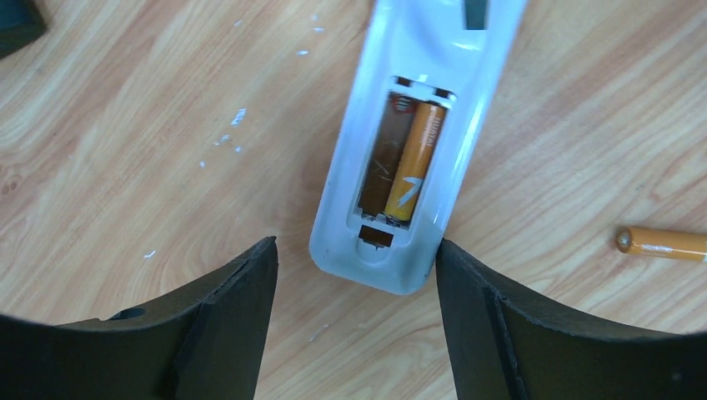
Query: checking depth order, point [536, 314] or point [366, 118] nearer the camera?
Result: Point [536, 314].
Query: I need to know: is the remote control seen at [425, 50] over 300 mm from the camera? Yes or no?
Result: No.
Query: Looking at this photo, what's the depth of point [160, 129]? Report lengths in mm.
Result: 158 mm.
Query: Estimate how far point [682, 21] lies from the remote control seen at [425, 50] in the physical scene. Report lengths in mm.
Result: 94 mm.
